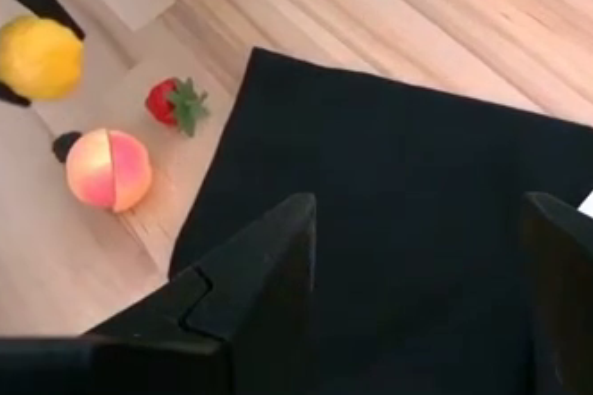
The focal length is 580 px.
Q1. In the real world, how wide is the peach-coloured ball, in centimeters? Return JSON.
A1. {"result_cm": 5.3}

Q2. How far is the black cloth from me, looking through this camera, in centimeters? Return JSON.
A2. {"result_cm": 38.8}

